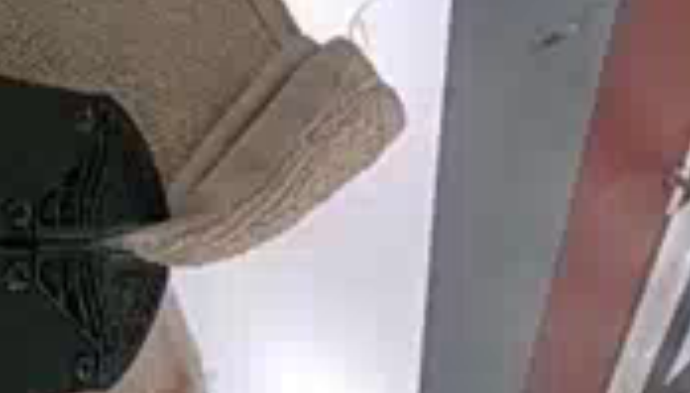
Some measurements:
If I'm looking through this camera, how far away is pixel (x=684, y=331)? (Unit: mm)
Roughly 5161 mm
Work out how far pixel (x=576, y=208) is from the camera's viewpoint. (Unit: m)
Roughly 3.052 m
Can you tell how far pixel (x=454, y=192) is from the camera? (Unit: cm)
Roughly 244.4 cm
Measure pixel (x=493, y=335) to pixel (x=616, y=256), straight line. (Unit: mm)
Roughly 788 mm
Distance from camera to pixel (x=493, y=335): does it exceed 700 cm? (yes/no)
No
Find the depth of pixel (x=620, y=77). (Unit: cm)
Roughly 273.2 cm
